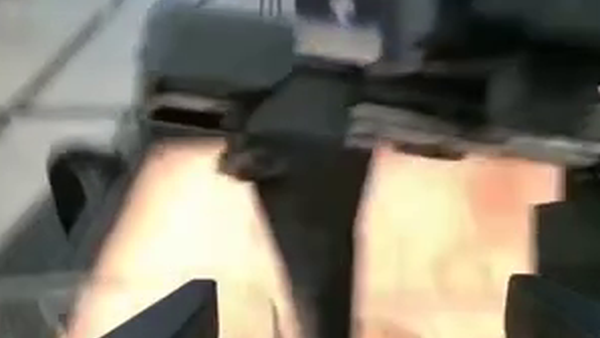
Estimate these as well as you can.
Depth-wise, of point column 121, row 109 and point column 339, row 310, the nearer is point column 339, row 310.
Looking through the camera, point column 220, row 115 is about 0.17 m away.
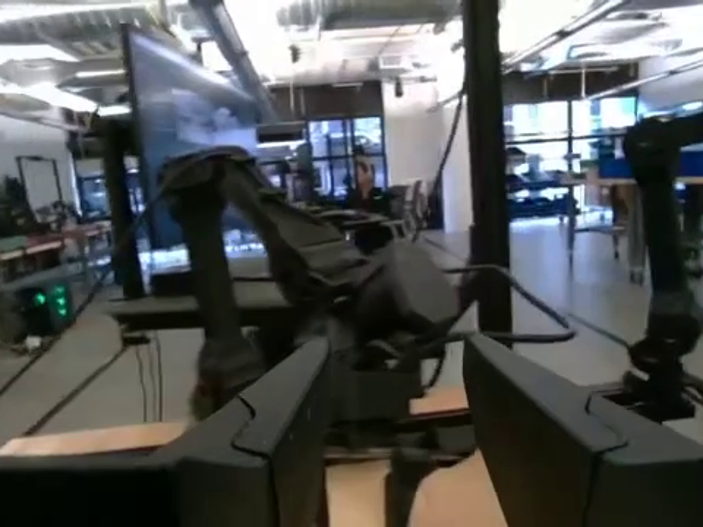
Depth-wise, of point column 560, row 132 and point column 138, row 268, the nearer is point column 138, row 268.
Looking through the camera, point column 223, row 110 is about 1.28 m away.
